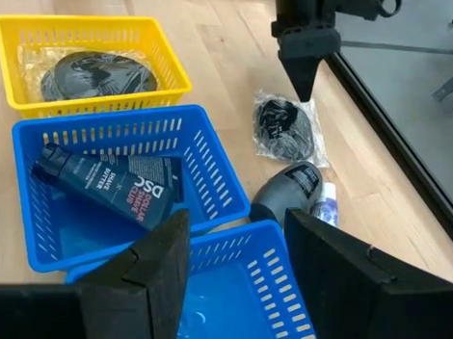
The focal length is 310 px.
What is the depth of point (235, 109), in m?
0.381
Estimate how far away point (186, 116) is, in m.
0.282
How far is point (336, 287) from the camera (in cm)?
7.2
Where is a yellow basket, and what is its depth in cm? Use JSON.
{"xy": [112, 34], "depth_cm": 33.0}
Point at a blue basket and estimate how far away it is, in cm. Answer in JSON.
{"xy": [77, 233], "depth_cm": 24.5}
